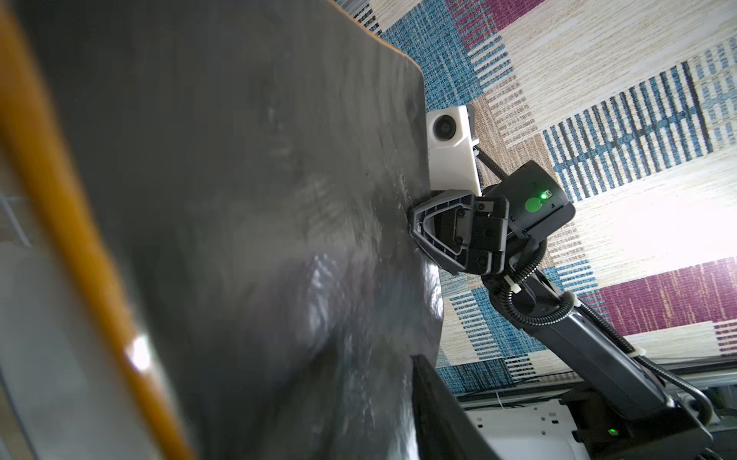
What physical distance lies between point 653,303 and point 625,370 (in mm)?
425

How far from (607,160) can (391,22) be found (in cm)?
51.1

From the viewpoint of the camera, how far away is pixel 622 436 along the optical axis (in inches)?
12.74

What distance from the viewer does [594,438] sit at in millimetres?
340

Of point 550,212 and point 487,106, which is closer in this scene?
point 550,212

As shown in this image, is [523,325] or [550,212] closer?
[550,212]

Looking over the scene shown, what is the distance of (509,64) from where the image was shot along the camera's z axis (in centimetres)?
51.0

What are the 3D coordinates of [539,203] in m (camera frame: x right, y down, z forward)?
(0.197, -0.019, 0.272)

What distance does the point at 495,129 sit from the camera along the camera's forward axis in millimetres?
550

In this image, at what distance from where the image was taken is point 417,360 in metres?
0.08

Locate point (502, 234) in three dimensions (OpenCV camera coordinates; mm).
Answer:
(130, 9, 225)

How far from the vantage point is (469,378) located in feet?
2.51

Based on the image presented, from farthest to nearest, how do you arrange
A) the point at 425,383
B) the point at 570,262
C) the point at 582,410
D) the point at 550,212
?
the point at 570,262, the point at 582,410, the point at 550,212, the point at 425,383

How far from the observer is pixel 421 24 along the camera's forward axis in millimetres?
539

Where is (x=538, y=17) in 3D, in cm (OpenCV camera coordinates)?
(34.4, -35.6, 47.8)

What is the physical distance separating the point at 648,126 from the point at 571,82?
0.504 ft

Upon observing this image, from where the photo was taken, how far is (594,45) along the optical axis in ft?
1.52

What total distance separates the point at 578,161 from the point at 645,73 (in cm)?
15.8

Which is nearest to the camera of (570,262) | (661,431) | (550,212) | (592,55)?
(550,212)

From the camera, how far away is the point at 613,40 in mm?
455

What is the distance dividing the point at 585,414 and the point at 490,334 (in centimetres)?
33.7

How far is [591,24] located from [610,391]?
553mm

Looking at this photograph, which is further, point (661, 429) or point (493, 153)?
point (493, 153)
